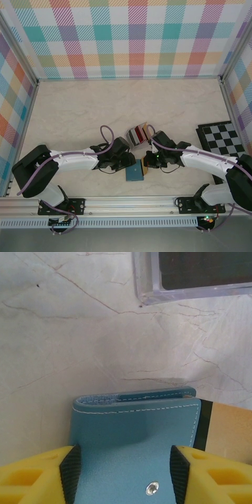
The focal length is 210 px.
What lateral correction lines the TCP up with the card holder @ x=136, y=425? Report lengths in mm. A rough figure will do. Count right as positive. 6
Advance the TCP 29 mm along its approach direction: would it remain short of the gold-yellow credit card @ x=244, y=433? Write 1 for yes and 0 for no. 0
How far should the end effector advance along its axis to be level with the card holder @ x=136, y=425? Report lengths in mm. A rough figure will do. 10
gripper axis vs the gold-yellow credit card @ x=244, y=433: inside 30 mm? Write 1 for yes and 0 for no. 0
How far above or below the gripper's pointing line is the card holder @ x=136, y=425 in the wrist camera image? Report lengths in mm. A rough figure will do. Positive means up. 10
